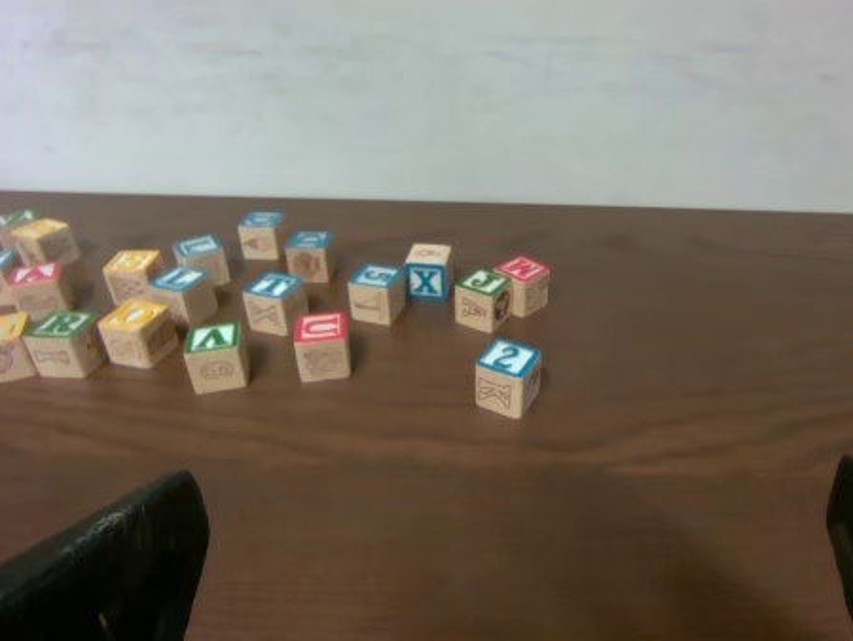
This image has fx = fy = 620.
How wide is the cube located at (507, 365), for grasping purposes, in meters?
~0.037 meters.

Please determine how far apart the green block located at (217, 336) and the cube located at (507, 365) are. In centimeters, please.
~17.3 centimeters.

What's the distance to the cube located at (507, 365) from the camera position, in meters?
~0.345 meters.

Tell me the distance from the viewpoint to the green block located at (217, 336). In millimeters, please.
~363 millimeters.

